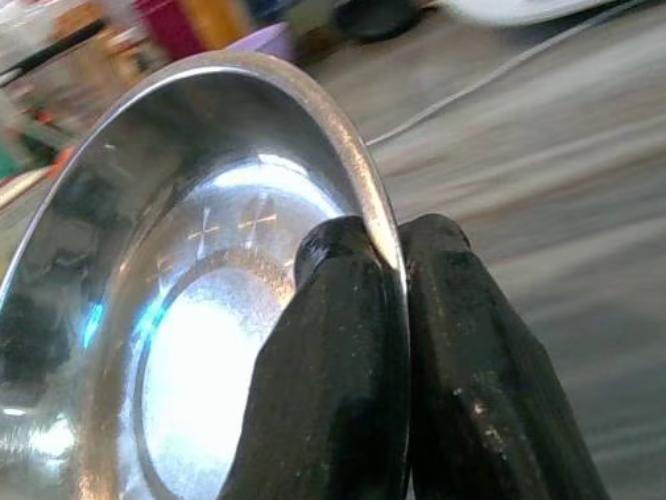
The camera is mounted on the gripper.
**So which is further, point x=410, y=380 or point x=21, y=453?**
point x=21, y=453

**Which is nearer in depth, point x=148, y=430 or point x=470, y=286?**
point x=470, y=286

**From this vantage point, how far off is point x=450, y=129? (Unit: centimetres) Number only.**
28

